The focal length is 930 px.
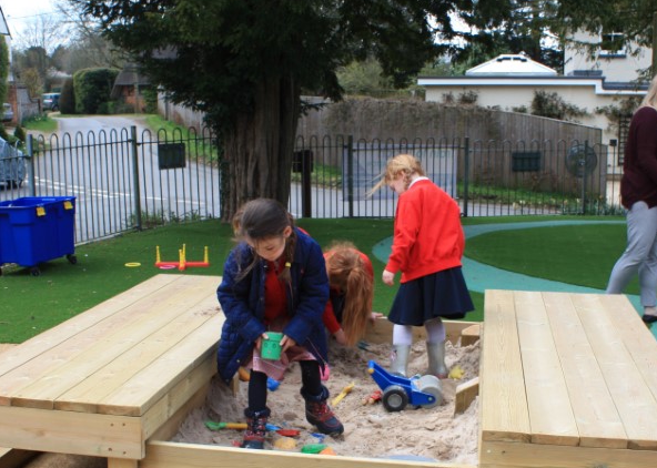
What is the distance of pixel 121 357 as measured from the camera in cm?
460

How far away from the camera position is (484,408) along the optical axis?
12.7ft

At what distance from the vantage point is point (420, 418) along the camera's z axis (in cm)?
525

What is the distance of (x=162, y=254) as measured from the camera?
37.9ft

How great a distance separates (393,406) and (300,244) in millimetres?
1290

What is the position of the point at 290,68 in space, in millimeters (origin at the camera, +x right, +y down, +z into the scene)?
(-504, -2202, 12578)

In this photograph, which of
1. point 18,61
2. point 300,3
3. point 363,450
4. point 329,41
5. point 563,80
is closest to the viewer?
point 363,450

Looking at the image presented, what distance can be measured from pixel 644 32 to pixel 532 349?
14.2 metres

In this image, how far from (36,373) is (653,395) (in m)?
2.82

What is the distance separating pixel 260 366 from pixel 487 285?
5398 millimetres

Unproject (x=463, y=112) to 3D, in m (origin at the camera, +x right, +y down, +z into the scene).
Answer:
(4.03, -3.62, 27.90)

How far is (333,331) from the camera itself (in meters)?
5.56

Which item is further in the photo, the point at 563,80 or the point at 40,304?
the point at 563,80

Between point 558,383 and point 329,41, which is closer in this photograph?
point 558,383

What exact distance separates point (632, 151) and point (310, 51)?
570 centimetres

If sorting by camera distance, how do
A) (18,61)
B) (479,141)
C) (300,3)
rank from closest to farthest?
(300,3) < (479,141) < (18,61)

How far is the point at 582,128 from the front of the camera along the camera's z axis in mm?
25096

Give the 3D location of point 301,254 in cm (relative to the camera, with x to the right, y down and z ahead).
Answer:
(-13, 10, 465)

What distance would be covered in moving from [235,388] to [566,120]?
28761 millimetres

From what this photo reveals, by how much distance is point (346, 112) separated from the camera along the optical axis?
29.3 metres

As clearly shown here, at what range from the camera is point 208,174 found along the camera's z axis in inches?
1136

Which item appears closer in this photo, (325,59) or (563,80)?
(325,59)

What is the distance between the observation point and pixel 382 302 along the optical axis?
8.80m
